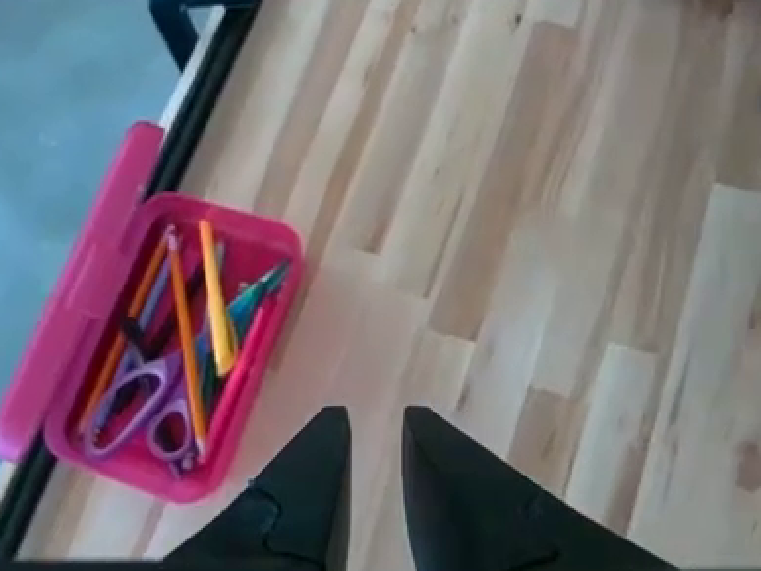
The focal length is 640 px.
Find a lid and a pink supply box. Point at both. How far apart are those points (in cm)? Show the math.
Lid: at (81, 298), depth: about 35.4 cm
Pink supply box: at (65, 355), depth: about 35.5 cm
Gap in the image plane: about 3.3 cm
Depth gap = 35.5 - 35.4 = 0.1 cm
Total distance = sqrt(gap in the image plane^2 + depth gap^2) = sqrt(3.3^2 + 0.1^2) = 3.3 cm
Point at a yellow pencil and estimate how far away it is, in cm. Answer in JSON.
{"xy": [217, 314], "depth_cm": 47.7}
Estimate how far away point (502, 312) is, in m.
0.478
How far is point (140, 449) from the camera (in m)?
0.475
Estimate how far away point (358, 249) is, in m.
0.509
